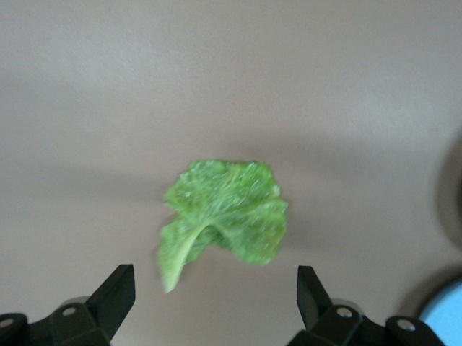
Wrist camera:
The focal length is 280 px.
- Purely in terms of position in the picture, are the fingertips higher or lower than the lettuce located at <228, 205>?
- lower
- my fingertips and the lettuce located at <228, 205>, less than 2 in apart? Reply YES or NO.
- NO
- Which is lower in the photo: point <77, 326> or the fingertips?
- point <77, 326>
